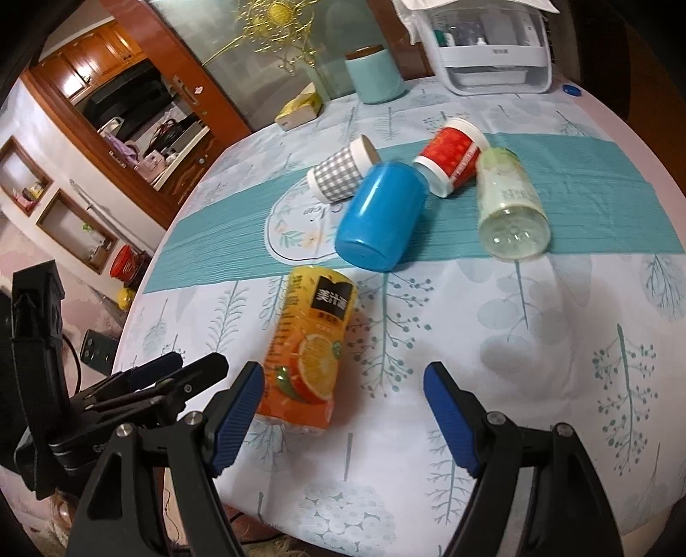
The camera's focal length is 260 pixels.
The pale green cup at (510, 210) is at a depth of sixteen centimetres.
Along the camera's viewing axis, point (129, 281) is one hundred thirteen centimetres out.
The estimated distance from the blue cup at (380, 217) to the red cup at (452, 157) is eleven centimetres.
Checking the blue cup at (380, 217) against the grey checked cup at (341, 174), the farther from the camera turns out to be the grey checked cup.
The camera sees the red cup at (452, 157) at a depth of twenty-two centimetres.
Measured from the camera, the orange juice cup at (307, 347) is eighteen centimetres away.
